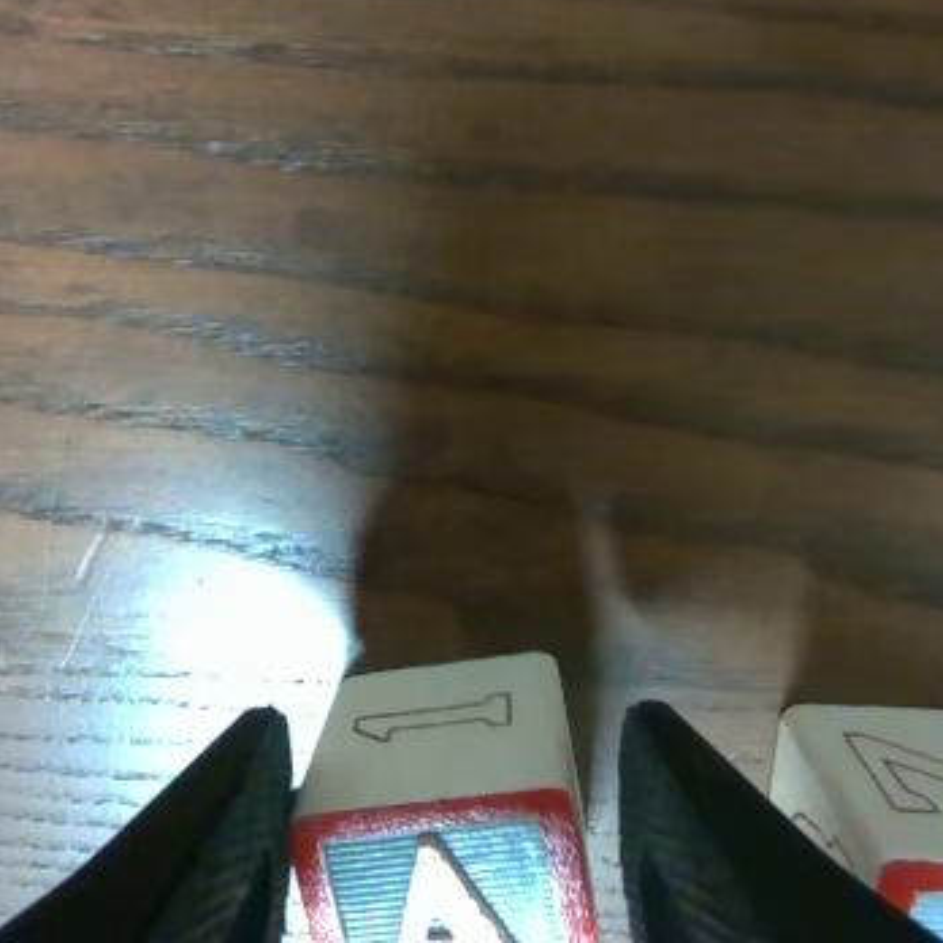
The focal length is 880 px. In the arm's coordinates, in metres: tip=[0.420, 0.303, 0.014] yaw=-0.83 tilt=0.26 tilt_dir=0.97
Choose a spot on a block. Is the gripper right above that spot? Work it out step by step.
Block: pixel (437, 825)
Spot straight below the gripper: (442, 773)
Offset right in the picture ~ 0.000 m
Offset up in the picture ~ 0.001 m
Picture right, in the arm's axes = (cos(yaw), sin(yaw)) = (cos(-0.83), sin(-0.83)) = (0.675, -0.738)
Picture up, in the arm's axes = (-sin(yaw), cos(yaw)) = (0.738, 0.675)
Move = offset right * picture right + offset up * picture up = 0.000 * (0.675, -0.738) + 0.001 * (0.738, 0.675) = (0.001, 0.001) m
Target = tip + move = (0.420, 0.303) + (0.001, 0.001) = (0.421, 0.304) m
Length of the move = sqrt(0.001**2 + 0.001**2) = 0.001 m
Lined up (within 0.02 m)? 0.001 < 0.02, so yes
